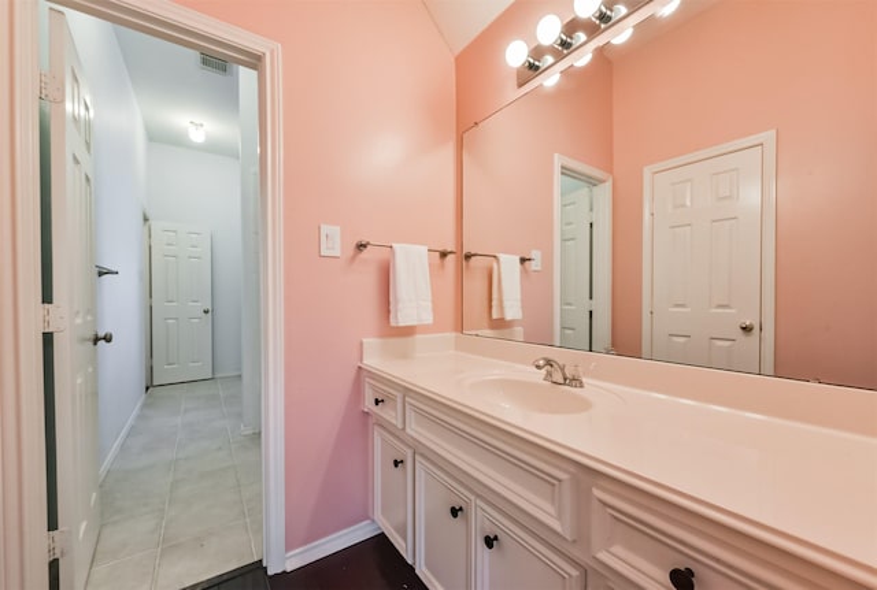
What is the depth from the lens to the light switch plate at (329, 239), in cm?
139.0
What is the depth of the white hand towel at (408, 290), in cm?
150.8
